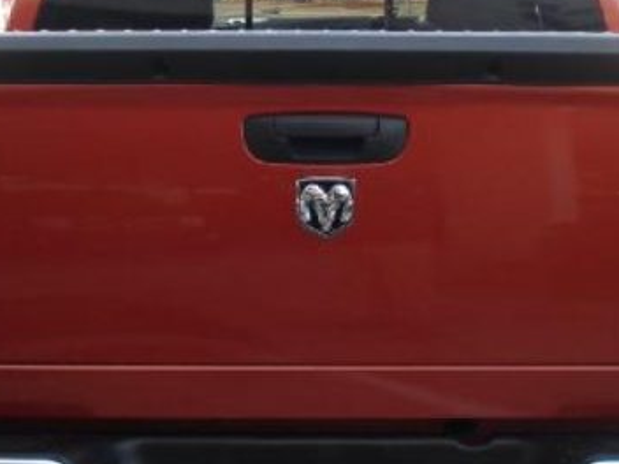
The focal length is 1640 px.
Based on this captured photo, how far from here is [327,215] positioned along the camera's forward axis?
10.6 feet

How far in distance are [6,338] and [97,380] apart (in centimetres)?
20

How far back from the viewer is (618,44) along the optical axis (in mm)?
3209

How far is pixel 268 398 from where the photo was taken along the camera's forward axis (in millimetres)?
3282

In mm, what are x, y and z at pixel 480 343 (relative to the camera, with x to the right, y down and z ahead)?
(339, 221, 3246)

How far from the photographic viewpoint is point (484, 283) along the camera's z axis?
323 centimetres

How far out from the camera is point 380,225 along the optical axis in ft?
10.6

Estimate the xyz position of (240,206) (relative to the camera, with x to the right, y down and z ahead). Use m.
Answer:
(-0.14, -0.05, 3.22)

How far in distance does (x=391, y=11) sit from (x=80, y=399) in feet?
8.48

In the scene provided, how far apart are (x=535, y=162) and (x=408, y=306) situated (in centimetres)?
37

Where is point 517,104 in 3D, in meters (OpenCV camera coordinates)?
(0.41, -0.25, 3.22)

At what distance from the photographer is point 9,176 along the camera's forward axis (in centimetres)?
322

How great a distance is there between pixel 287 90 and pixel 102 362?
0.65 meters

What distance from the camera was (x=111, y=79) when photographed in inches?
127

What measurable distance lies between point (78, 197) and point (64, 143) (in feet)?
0.36

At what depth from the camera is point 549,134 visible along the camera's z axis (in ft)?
10.6

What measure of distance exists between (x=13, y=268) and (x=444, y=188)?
862 millimetres

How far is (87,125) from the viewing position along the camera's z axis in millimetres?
3226
